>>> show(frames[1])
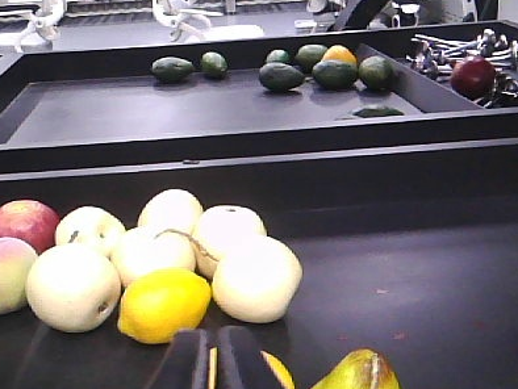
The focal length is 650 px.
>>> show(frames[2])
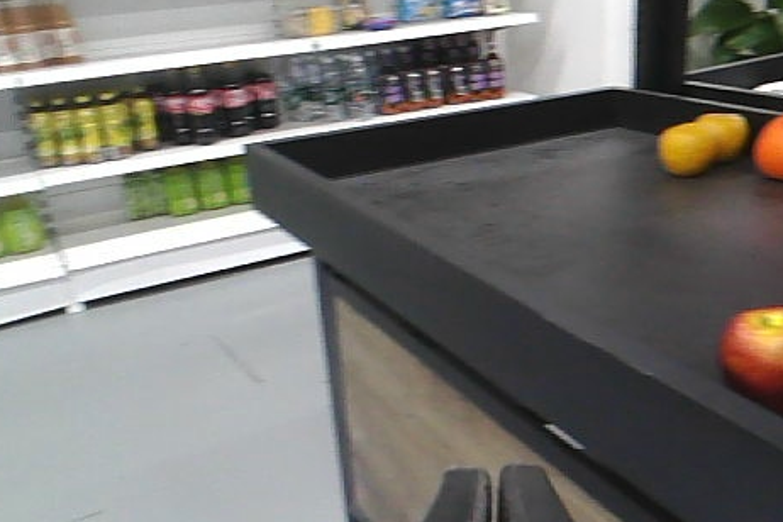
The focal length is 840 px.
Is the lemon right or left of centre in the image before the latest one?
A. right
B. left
B. left
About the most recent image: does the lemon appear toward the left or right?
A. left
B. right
B. right
